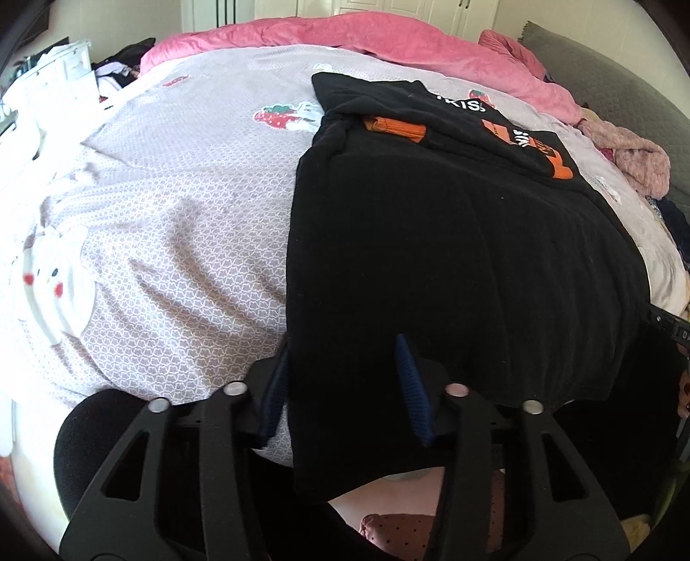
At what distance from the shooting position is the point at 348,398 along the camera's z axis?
98 millimetres

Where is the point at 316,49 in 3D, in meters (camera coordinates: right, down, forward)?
(-0.065, -0.517, 0.444)

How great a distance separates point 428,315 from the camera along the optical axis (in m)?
0.114

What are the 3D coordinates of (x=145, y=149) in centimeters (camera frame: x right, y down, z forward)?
(-19.6, -12.3, 18.4)

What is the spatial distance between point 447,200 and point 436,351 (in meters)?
0.088

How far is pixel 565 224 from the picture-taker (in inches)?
6.41

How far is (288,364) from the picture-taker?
9.8 cm

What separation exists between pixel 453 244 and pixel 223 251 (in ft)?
0.391

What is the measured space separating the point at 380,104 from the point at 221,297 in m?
0.214

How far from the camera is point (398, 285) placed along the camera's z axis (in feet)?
0.387

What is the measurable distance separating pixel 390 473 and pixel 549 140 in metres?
0.481

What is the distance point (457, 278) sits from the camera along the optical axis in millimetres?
123

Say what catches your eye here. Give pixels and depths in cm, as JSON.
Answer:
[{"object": "pink strawberry-print bedsheet", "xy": [181, 224], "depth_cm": 12.7}, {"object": "black sweatshirt", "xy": [453, 267], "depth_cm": 12.5}]

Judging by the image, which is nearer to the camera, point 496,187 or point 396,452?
point 396,452

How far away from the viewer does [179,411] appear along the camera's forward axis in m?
0.065

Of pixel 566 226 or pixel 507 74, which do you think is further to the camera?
pixel 507 74

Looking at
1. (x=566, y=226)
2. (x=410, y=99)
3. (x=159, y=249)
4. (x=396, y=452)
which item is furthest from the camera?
(x=410, y=99)

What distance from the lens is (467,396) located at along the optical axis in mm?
69
